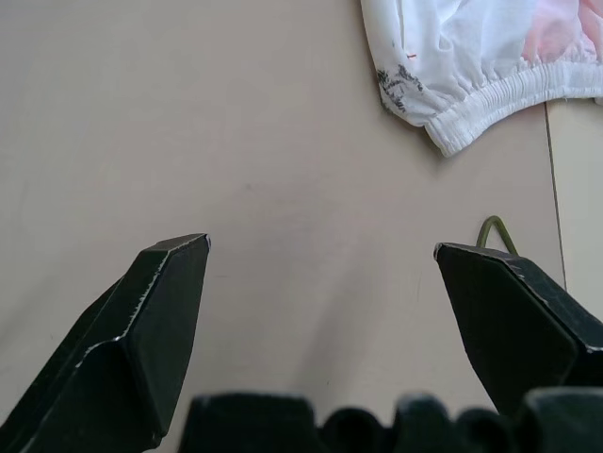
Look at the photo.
Looking through the camera, the surface at 88,318 is about 6.1 centimeters away.
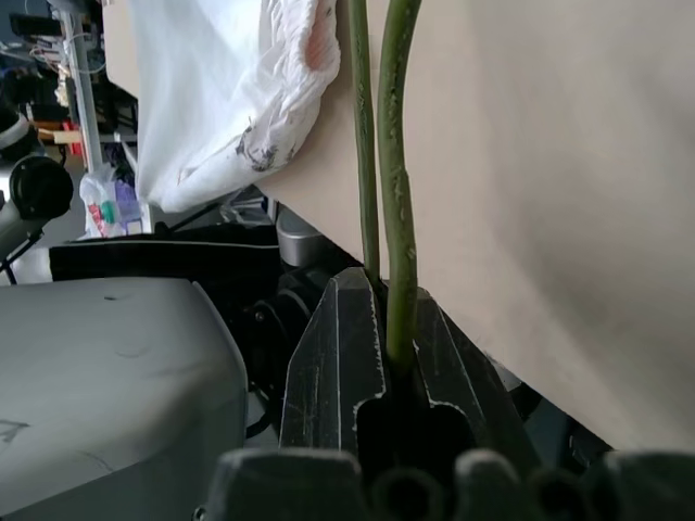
Looking through the camera, the surface at 540,331 is about 12.1 centimeters away.
